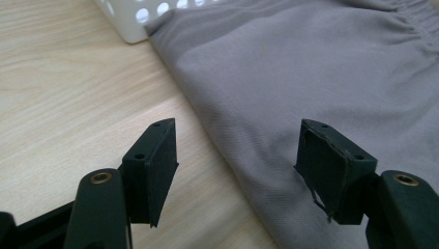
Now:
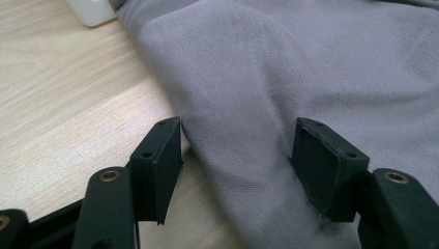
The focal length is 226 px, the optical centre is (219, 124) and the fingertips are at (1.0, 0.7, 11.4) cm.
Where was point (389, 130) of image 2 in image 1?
[381, 141]
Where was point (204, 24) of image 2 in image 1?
[232, 56]
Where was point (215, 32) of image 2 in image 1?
[242, 63]
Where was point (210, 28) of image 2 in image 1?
[237, 59]
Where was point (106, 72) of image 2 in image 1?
[145, 83]
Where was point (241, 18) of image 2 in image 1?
[260, 50]
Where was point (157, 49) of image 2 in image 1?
[193, 75]
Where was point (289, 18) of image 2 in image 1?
[298, 47]
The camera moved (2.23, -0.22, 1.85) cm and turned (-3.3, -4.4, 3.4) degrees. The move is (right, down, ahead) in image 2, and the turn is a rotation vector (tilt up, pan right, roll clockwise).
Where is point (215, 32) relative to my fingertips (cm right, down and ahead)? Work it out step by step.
In image 1: (242, 63)
Lens distortion: small
With the camera's turn undone = (242, 63) rotated by (3.3, 4.4, -3.4) degrees = (256, 46)
Disparity in x = 256 - 215 = 41 px
Pixels from centre = 256 - 219 = 37 px
Depth = (focal length * move right - pixels from centre * move ahead) / disparity = (226 * 2.23 - 37 * 1.85) / 41 = (503.98 - 68.45) / 41 = 435.53 / 41 = 10.6 cm
Right of the camera = (x - centre x) * depth / focal length = (215 - 219) * 10.6 / 226 = -0.2 cm
Down from the camera = (y - centre y) * depth / focal length = (32 - 124) * 10.6 / 226 = -4.3 cm
Offset = (right, down, depth) - fingertips = (-0.2, -4.3, 10.6) - (1.0, 0.7, 11.4) = (-1.2, -5.0, -0.8) cm
Would the fingertips close on that exact spot? no
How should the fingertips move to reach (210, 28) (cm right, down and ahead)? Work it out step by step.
In image 1: (237, 59)
Lens distortion: small
With the camera's turn undone = (237, 59) rotated by (3.3, 4.4, -3.4) degrees = (251, 43)
Disparity in x = 251 - 210 = 41 px
Pixels from centre = 251 - 219 = 32 px
Depth = (focal length * move right - pixels from centre * move ahead) / disparity = (226 * 2.23 - 32 * 1.85) / 41 = (503.98 - 59.2) / 41 = 444.78 / 41 = 10.8 cm
Right of the camera = (x - centre x) * depth / focal length = (210 - 219) * 10.8 / 226 = -0.4 cm
Down from the camera = (y - centre y) * depth / focal length = (28 - 124) * 10.8 / 226 = -4.6 cm
Offset = (right, down, depth) - fingertips = (-0.4, -4.6, 10.8) - (1.0, 0.7, 11.4) = (-1.4, -5.3, -0.6) cm
Would the fingertips close on that exact spot? no
